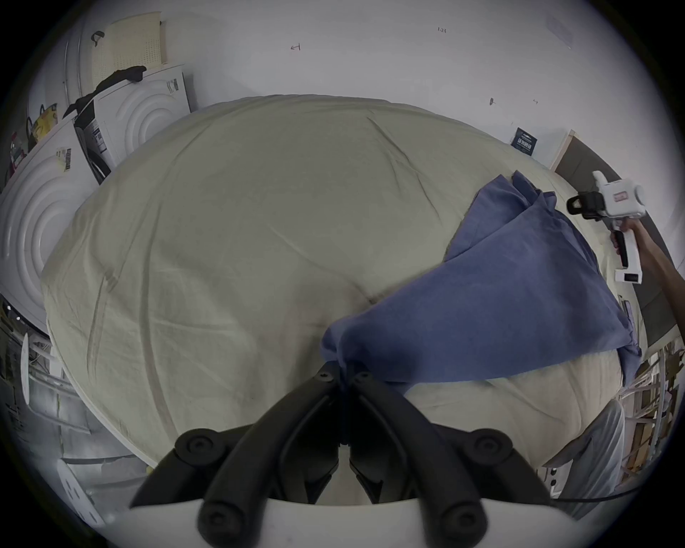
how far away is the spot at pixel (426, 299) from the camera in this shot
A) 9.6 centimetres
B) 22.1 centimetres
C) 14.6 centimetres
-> C) 14.6 centimetres
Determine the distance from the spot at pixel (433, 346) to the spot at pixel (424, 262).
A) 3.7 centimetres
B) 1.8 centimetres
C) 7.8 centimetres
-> C) 7.8 centimetres
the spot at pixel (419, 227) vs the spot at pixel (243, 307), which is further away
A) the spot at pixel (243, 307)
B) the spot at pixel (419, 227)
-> B) the spot at pixel (419, 227)
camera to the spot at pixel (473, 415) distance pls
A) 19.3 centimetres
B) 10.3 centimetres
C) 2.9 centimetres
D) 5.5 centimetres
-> B) 10.3 centimetres
